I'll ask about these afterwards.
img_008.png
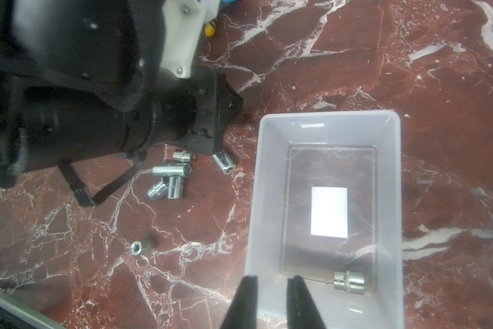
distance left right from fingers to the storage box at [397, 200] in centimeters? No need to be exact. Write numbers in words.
nine centimetres to the right
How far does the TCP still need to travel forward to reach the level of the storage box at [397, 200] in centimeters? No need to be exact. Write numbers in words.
seven centimetres
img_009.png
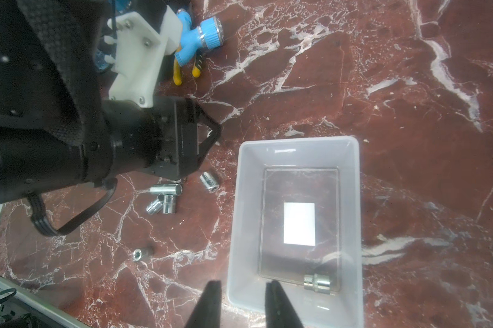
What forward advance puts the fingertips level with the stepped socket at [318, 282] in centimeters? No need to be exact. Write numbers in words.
eight centimetres
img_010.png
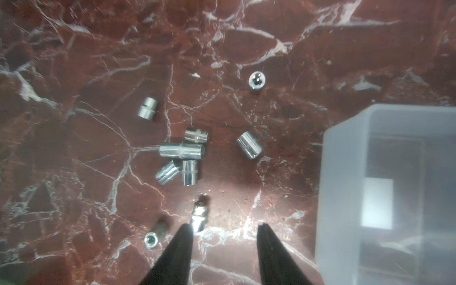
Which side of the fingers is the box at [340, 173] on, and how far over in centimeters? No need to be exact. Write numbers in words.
nine centimetres to the right
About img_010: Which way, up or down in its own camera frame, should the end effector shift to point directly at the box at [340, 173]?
up
